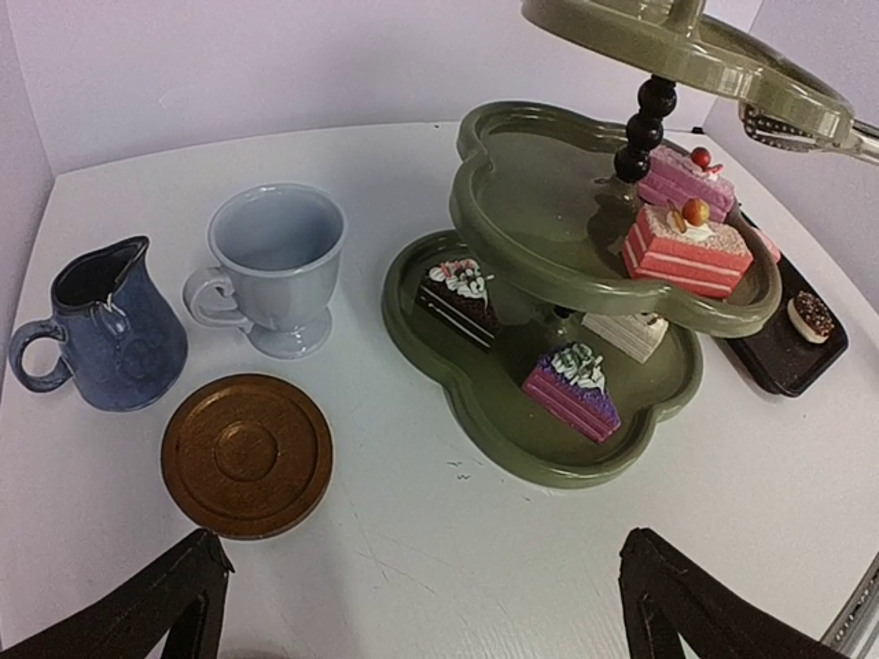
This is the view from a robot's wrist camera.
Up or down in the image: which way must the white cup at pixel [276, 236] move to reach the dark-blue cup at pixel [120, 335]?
down
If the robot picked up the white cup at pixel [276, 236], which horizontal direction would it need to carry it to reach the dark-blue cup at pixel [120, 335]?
left
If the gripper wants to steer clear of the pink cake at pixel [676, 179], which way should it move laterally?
left
